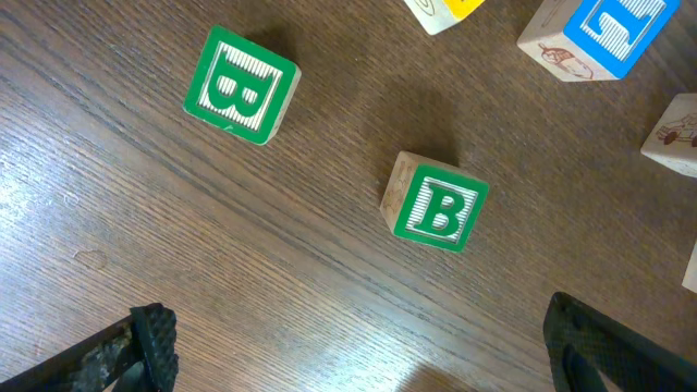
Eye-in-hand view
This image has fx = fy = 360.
How far does the hand need to go straight ahead to be even with the block at (245, 77)?
I'd say 5.2 cm.

How far does the hand need to go straight ahead to be even with the cube at (586, 37)?
I'd say 6.3 cm.

What horizontal-and-vertical displacement aligns the gripper with the block at (245, 77)?
3.4 cm to the left and 5.6 cm up, then it's aligned.

Is the cube at (586, 37) right of the gripper or left of it?
That's right.

The cube at (586, 37): how far above or below the gripper axis, as the wrist camera sees it?
Shift 6.8 cm up to line up.

